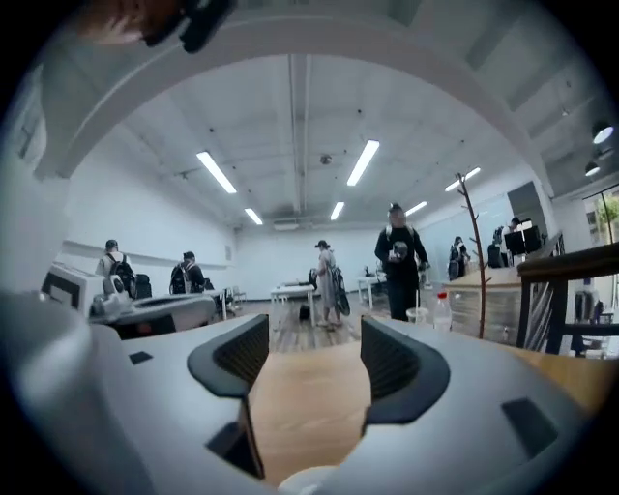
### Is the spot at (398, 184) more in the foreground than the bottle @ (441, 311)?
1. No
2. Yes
1

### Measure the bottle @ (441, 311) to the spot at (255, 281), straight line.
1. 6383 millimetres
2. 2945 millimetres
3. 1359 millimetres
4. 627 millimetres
1

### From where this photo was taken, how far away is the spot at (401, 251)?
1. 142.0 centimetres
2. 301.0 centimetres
1

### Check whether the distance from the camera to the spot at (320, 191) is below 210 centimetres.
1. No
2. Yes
1

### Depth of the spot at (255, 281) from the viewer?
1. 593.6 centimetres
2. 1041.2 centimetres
1

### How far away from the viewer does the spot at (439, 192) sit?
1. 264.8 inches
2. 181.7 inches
2

